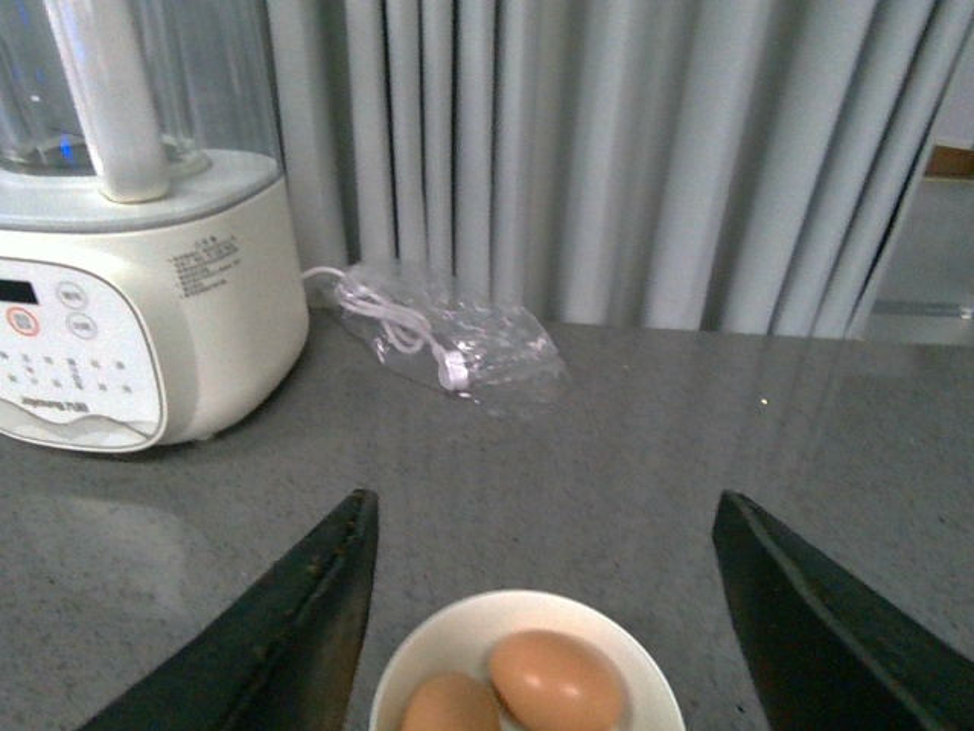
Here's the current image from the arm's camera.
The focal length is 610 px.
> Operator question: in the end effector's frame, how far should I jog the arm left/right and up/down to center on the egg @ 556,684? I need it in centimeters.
2.0 centimeters right and 16.5 centimeters down
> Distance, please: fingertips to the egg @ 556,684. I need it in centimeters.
18.2 centimeters
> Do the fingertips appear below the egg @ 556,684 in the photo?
no
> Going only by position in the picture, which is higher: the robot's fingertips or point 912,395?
point 912,395
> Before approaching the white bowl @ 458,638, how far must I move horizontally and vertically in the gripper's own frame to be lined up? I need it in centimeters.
2.1 centimeters left and 16.7 centimeters down
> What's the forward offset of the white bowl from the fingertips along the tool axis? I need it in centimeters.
9.7 centimeters
